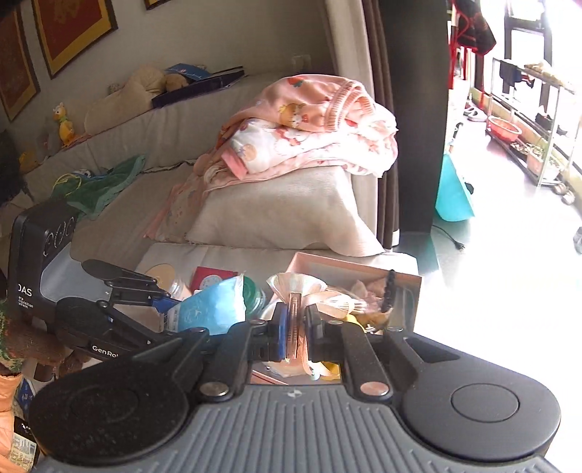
Prompt: Let me know the depth of point (179, 102).
Response: 93.2 cm

Prompt: Tell me whether point (462, 250) is closer to the camera than point (240, 426). Reply YES or NO.
Response: NO

Prompt: Distance of point (102, 113) from the lens?
Response: 95.7 cm

